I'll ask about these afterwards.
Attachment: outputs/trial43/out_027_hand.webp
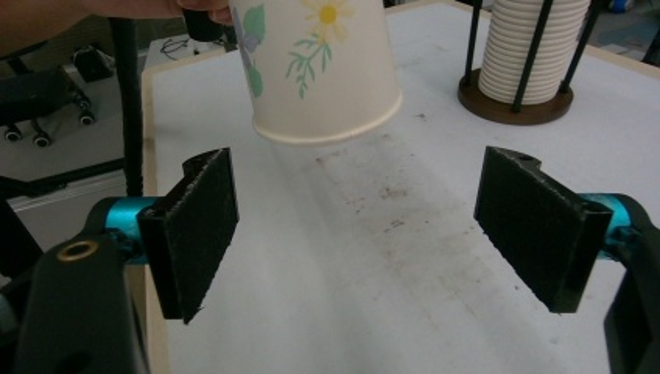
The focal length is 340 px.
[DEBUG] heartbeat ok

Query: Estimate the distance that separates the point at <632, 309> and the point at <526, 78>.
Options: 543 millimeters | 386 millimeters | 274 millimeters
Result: 274 millimeters
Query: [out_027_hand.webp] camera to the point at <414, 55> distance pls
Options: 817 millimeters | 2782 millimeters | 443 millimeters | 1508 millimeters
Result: 443 millimeters
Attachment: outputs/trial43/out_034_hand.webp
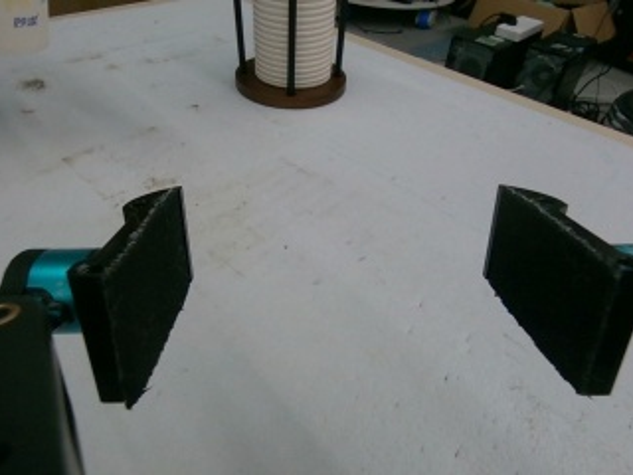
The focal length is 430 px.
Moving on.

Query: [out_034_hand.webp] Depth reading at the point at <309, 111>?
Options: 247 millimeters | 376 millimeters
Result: 376 millimeters
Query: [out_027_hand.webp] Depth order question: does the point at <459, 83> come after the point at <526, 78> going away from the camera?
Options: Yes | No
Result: Yes
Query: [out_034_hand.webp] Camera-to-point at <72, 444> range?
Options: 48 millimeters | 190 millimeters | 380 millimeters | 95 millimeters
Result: 48 millimeters
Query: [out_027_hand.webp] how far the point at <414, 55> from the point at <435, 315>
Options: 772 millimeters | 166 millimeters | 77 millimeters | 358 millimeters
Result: 358 millimeters
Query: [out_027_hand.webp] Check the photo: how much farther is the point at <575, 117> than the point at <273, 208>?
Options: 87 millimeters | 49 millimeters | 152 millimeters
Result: 49 millimeters
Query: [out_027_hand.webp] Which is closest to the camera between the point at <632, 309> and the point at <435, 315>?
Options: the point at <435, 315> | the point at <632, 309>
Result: the point at <632, 309>
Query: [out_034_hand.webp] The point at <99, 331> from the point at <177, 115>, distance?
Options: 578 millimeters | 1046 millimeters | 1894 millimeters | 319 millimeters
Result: 319 millimeters
